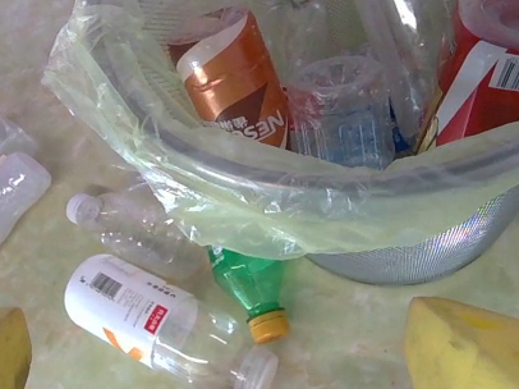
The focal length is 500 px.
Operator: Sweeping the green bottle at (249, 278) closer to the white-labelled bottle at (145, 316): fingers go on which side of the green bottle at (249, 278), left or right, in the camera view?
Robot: right
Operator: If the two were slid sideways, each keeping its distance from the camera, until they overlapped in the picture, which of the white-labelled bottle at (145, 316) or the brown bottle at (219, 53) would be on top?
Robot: the brown bottle
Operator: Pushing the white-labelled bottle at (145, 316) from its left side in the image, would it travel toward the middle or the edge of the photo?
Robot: the middle
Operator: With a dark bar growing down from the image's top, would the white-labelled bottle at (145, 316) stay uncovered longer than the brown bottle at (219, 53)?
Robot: yes
